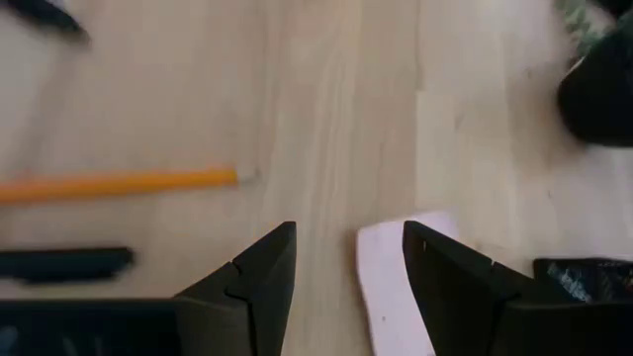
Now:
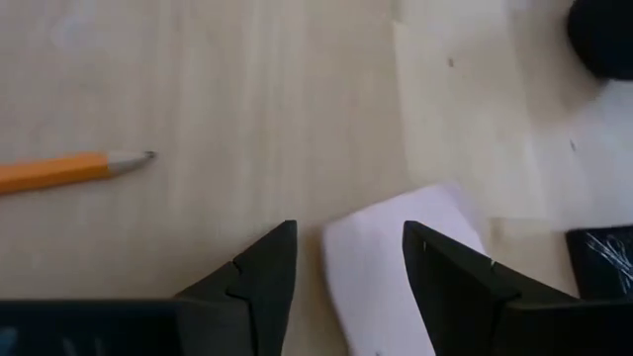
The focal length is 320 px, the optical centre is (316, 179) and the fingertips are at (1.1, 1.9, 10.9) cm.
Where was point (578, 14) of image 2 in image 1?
[569, 85]
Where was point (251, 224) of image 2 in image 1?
[311, 228]
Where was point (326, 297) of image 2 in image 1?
[357, 286]
